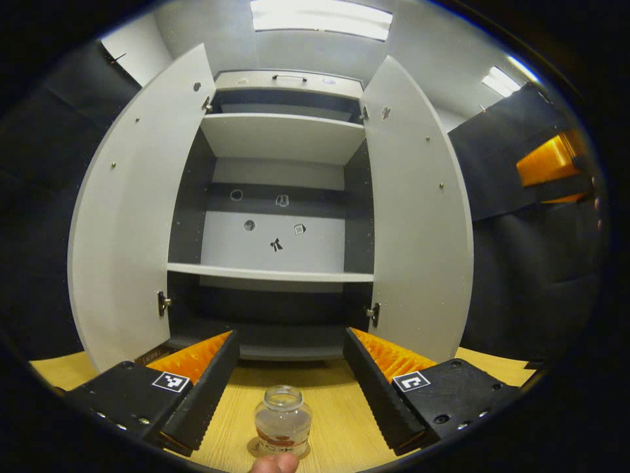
> For my depth test, please say which of the point at x=337, y=132 and the point at x=296, y=238 is the farther object.
the point at x=296, y=238
> Could you figure out which of the point at x=192, y=317 and the point at x=440, y=183 is farther away?
the point at x=192, y=317
> camera to the point at x=146, y=336 distance pls
A rough figure will do. Say it as you would aloud.
twenty-three centimetres
> If you measured from the camera, would the point at x=186, y=164 or the point at x=402, y=260 be closer?
the point at x=402, y=260
> Between the point at x=296, y=238 and the point at x=402, y=260, what's the distance? A rough figure will do. Say it as you would aloud.
thirty-nine centimetres
